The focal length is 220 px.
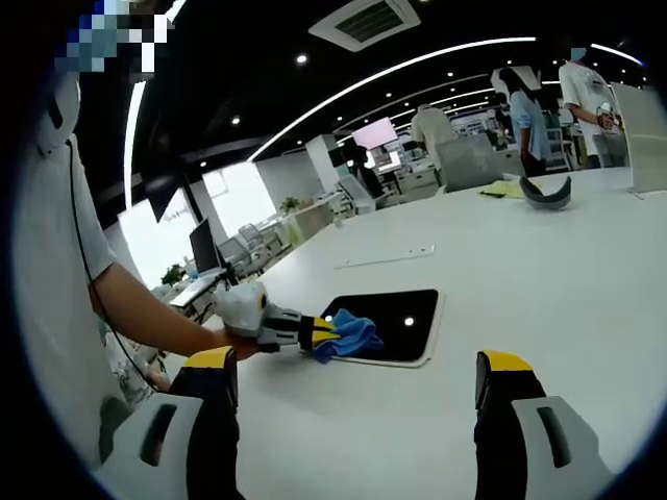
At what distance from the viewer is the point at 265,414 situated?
9.40 inches

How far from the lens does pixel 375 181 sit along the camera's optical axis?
224.1 cm

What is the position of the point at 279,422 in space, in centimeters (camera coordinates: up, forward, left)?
(-22.4, 22.0, 9.3)

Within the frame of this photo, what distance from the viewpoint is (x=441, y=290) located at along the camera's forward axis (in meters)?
0.357

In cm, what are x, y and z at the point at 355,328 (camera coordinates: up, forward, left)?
(-11.3, 32.2, -1.0)

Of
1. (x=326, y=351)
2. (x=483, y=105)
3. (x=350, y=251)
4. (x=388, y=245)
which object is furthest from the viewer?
(x=483, y=105)

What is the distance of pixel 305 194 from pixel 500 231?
589.1 centimetres

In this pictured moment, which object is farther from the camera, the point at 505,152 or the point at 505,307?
the point at 505,152

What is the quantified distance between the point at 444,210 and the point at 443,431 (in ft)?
2.414

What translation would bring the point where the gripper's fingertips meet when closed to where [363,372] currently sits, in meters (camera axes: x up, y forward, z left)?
(-0.104, 0.139, -0.008)

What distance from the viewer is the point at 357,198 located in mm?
2329

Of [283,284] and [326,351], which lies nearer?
[326,351]

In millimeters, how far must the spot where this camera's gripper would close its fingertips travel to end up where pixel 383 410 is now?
142

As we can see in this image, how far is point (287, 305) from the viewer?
1.809ft

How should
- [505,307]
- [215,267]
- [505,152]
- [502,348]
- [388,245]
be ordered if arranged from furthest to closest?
1. [505,152]
2. [215,267]
3. [388,245]
4. [505,307]
5. [502,348]

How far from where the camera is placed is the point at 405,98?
15.286 feet

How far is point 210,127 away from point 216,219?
6.693 ft

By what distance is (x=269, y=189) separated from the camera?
5138 millimetres

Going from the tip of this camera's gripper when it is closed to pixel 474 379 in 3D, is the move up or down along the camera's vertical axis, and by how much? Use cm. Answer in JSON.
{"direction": "down", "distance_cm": 8.2}

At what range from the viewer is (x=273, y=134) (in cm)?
414.7

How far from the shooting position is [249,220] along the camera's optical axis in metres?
4.768

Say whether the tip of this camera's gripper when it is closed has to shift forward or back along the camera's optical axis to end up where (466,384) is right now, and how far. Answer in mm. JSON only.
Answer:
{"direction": "forward", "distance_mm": 56}

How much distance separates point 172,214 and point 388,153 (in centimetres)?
414.3

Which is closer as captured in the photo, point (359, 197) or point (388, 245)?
point (388, 245)

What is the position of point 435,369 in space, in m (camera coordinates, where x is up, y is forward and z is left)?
(-0.137, 0.224, -0.103)

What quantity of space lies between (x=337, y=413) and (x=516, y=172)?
2.801 m

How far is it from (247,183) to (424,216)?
5163mm
